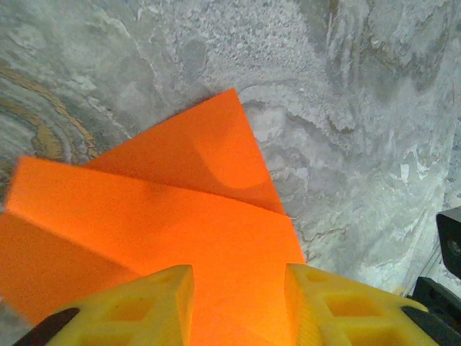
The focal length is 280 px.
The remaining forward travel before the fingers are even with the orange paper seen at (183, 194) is 1 in.
